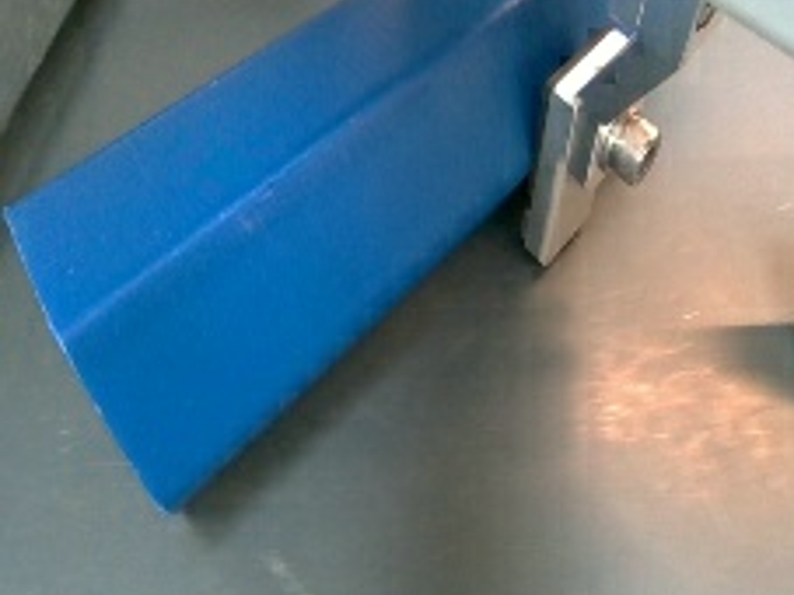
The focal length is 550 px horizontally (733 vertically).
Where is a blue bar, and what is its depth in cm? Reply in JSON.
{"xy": [208, 267], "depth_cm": 9.4}
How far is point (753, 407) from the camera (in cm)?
12.0
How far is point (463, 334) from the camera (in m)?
0.128
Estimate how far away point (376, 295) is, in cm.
12.2
